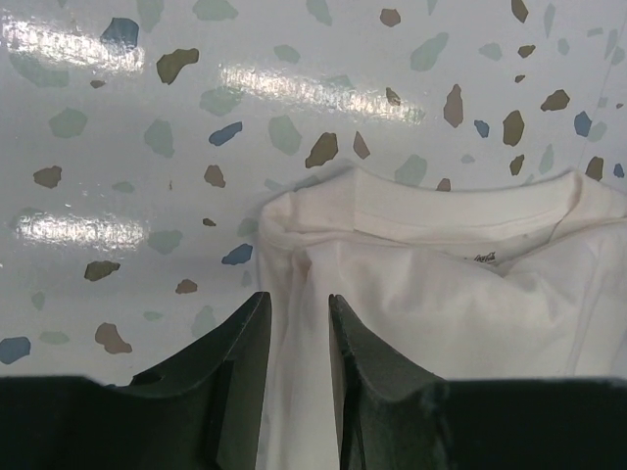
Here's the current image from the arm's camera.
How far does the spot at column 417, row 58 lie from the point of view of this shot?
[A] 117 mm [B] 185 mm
[B]
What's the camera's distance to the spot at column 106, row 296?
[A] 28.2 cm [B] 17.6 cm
[B]
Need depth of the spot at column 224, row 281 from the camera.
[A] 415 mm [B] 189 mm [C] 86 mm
[B]
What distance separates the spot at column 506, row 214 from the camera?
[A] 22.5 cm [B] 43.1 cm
[A]
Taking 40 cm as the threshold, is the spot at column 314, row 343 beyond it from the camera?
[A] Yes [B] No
[B]
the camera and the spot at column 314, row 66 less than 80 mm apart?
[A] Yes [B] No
[B]
